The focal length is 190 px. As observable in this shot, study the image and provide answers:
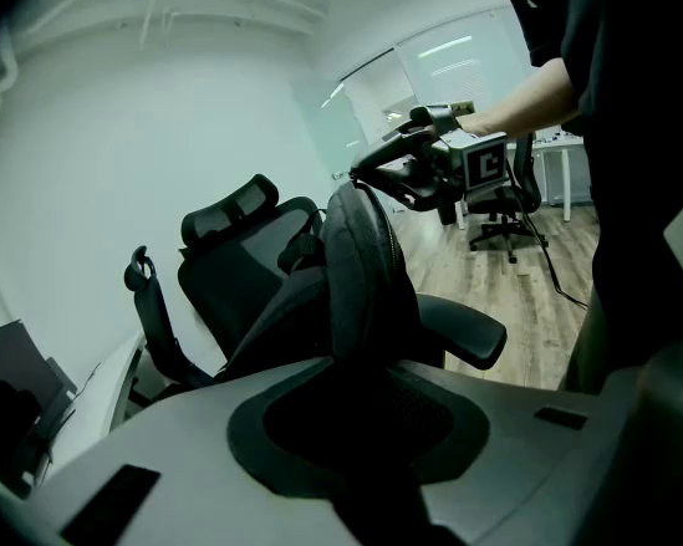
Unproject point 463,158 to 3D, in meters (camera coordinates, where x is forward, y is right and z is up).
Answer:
(0.146, 0.119, 0.113)

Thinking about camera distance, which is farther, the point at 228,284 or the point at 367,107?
the point at 367,107

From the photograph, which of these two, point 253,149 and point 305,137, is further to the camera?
point 305,137

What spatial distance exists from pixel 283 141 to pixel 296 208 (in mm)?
1678

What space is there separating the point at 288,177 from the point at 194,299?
1.666 meters

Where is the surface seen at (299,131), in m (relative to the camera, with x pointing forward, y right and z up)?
(1.843, -0.508, 1.633)

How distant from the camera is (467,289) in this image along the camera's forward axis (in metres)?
1.184

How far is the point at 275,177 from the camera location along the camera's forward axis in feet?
5.596

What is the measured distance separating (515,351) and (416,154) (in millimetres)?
1037

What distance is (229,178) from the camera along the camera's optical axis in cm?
139.3

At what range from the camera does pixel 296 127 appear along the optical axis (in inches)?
71.62

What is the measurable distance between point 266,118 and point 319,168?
2.649 feet

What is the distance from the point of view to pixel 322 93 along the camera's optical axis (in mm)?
1998

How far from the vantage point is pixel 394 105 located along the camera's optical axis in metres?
2.474

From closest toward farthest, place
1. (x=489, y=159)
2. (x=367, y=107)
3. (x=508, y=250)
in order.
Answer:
(x=489, y=159) < (x=508, y=250) < (x=367, y=107)

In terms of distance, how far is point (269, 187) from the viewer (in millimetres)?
579

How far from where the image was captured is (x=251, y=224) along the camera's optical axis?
1.984 feet

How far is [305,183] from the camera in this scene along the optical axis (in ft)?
6.401

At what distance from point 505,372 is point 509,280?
70.8 centimetres

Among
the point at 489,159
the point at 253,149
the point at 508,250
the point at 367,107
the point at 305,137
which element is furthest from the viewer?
the point at 367,107

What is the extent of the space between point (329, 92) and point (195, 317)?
10.408 feet

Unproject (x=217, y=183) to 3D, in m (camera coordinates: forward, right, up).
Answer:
(1.319, -1.036, 0.730)

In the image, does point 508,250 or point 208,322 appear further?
point 508,250
